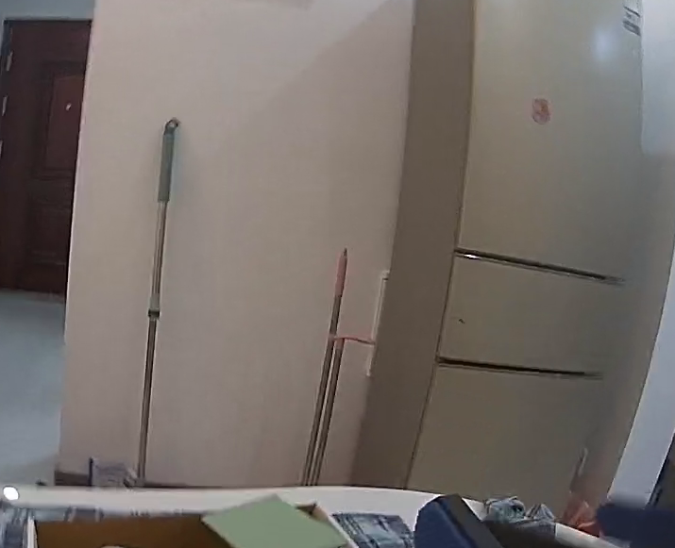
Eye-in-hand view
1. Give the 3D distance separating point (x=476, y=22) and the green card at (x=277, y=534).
119.0 cm.
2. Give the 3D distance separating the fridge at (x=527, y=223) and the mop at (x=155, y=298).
102.3 cm.
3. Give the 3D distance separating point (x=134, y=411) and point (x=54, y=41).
332.7 cm.
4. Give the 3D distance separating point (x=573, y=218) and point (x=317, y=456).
92.2 cm.
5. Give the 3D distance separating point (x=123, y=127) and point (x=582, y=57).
125.2 cm.
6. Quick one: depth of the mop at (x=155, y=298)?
159.1 cm.
